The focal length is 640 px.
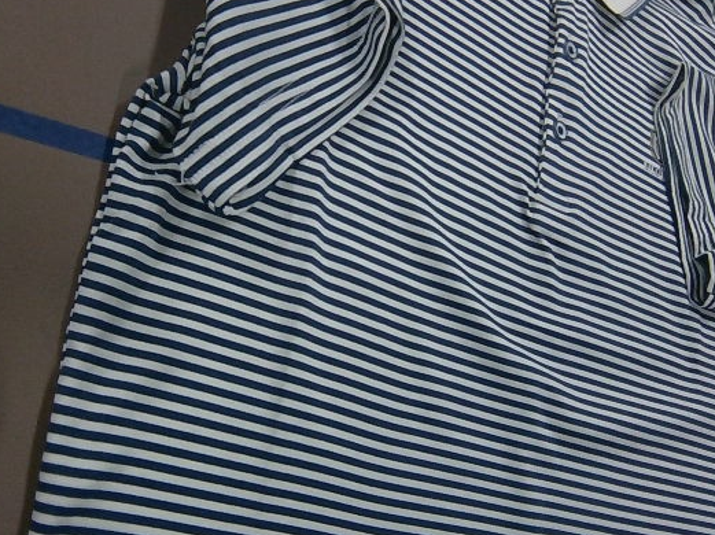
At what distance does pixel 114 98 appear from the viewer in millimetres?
240

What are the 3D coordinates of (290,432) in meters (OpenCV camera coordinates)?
(-0.027, 0.065, 0.252)

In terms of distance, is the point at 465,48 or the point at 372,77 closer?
the point at 372,77

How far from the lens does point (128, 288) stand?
0.749 feet

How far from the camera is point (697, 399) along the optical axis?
15.39 inches

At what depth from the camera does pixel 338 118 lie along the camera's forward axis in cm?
28.5

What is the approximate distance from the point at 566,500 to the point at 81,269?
0.253m

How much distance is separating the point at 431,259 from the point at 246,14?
5.29 inches

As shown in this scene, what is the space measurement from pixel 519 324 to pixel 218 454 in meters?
0.167

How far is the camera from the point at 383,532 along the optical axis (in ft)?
0.874

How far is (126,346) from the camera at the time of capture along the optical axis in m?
0.225

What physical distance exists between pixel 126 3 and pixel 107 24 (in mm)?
13

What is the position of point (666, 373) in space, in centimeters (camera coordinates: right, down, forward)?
(18.1, 6.3, 38.2)

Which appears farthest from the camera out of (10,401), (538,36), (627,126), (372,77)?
(627,126)

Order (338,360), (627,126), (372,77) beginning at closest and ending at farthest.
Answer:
(338,360)
(372,77)
(627,126)

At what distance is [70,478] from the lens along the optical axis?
20.9 cm

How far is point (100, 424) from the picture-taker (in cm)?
21.6

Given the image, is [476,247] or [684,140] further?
[684,140]

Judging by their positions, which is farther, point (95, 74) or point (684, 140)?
point (684, 140)

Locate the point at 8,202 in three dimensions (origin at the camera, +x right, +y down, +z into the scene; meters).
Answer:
(-0.120, -0.022, 0.215)

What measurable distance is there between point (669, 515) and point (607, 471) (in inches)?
2.20

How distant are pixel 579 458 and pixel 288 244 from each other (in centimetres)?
19.1

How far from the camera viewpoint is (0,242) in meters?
0.212
